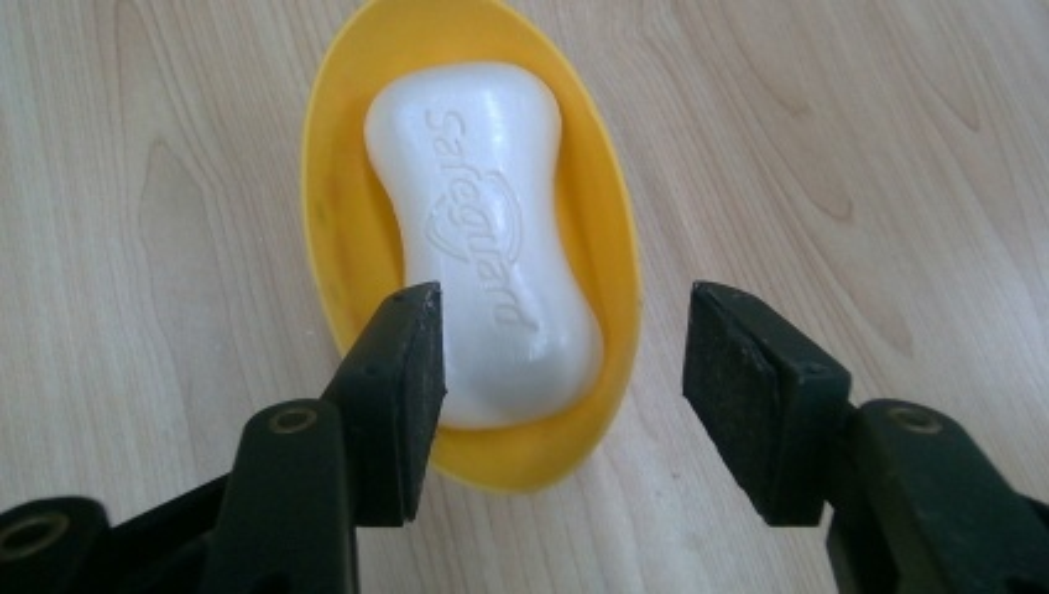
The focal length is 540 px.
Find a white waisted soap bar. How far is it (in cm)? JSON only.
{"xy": [463, 117], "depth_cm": 13.8}
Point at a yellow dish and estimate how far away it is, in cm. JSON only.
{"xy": [377, 43], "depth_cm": 15.5}
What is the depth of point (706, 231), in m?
0.187
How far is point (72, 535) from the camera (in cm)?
5.3
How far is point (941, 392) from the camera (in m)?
0.181
